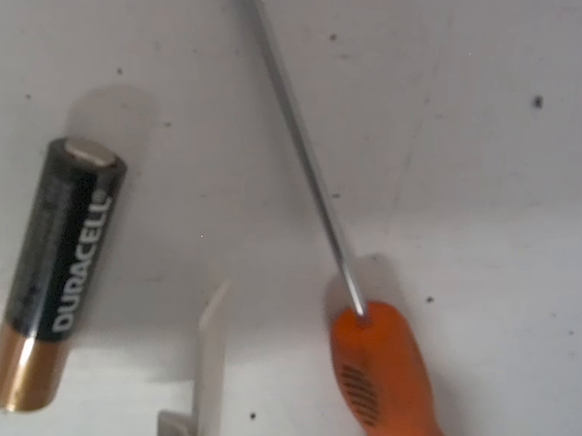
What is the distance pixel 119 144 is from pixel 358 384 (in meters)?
0.07

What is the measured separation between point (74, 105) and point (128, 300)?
0.133 feet

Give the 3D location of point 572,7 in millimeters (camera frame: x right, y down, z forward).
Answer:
(54, -40, 114)

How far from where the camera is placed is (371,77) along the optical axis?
10.5 centimetres

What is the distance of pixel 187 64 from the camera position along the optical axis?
0.298 feet

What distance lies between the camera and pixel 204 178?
10.0cm

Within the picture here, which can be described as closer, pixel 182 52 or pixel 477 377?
pixel 182 52

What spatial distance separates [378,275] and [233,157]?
0.145 feet

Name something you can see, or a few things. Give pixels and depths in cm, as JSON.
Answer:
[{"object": "orange-handled screwdriver", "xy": [409, 428], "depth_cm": 11.4}, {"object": "battery", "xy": [57, 281], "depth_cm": 8.0}]

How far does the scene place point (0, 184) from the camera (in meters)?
0.09

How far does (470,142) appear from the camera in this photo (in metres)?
0.12

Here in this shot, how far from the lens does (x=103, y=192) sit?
0.08m

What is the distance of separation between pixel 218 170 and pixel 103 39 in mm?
33

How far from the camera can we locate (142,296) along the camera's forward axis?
105 mm

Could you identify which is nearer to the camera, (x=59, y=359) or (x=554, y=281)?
(x=59, y=359)

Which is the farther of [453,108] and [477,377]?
[477,377]

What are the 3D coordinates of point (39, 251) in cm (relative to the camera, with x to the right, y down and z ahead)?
(-4.3, 0.6, 7.9)

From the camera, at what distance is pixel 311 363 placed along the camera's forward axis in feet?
0.42
